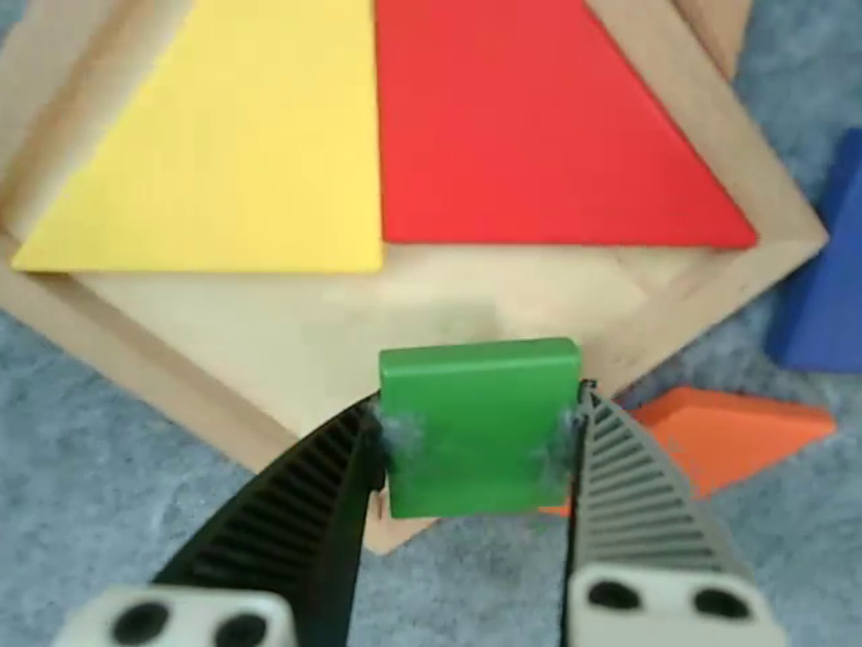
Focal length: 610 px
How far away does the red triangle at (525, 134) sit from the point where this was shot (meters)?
0.100 m.
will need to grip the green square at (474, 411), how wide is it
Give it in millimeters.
33 mm.
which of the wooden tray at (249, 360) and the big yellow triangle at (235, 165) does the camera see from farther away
The wooden tray.
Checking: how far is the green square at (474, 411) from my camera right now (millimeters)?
111 mm.
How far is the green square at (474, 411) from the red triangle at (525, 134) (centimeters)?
4.9 cm.
